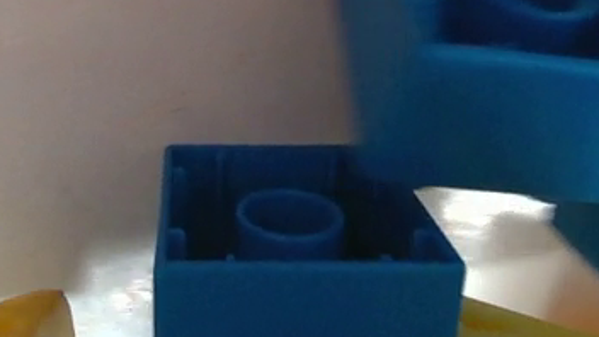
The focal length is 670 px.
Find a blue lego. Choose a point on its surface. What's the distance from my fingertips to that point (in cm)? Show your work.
Where the fingertips would meet: pixel (233, 324), depth: about 9.4 cm
Blue lego: pixel (310, 279), depth: about 6.7 cm
Forward = object depth - fingertip depth = 6.7 - 9.4 = -2.7 cm
Right of the fingertips: about 0.7 cm
Down from the fingertips: about -1.4 cm
Distance = sqrt(forward^2 + right^2 + down^2) = sqrt((-2.7)^2 + 0.7^2 + (-1.4)^2) = 3.1 cm
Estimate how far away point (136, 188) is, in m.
0.097
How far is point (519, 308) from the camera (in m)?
0.106
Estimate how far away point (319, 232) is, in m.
0.081
